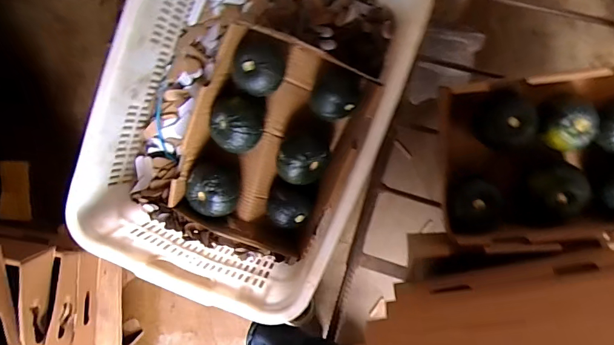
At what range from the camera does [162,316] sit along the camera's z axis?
38.40 inches

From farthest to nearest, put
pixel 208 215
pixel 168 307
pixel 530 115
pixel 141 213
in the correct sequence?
pixel 168 307, pixel 141 213, pixel 208 215, pixel 530 115

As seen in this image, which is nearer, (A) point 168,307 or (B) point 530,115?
(B) point 530,115

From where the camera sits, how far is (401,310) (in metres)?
0.557

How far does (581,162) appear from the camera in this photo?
660 millimetres

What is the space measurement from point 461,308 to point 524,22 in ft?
2.052

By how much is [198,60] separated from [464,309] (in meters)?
0.605

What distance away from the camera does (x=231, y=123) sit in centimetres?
65.7

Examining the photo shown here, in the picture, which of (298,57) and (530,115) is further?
(298,57)

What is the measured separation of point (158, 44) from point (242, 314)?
19.05 inches

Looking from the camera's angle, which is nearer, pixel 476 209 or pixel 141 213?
pixel 476 209

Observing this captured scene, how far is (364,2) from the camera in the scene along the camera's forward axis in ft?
2.413

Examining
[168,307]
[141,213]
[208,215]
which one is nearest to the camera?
[208,215]

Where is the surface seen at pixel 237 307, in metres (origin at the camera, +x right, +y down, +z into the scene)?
(-0.112, 0.217, 0.654)

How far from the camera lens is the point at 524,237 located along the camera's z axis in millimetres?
640

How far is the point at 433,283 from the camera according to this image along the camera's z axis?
65.5 centimetres

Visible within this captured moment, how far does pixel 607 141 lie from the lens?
64.1 centimetres

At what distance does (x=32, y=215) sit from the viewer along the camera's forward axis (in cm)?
96.1

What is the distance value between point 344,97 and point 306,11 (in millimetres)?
198

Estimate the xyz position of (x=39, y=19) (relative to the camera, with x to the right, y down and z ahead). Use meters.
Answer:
(-0.617, -0.352, 0.939)

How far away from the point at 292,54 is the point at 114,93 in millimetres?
294

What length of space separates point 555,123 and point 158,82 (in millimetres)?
676

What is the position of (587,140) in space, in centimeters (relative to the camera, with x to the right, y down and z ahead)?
(42.6, -4.9, 62.0)
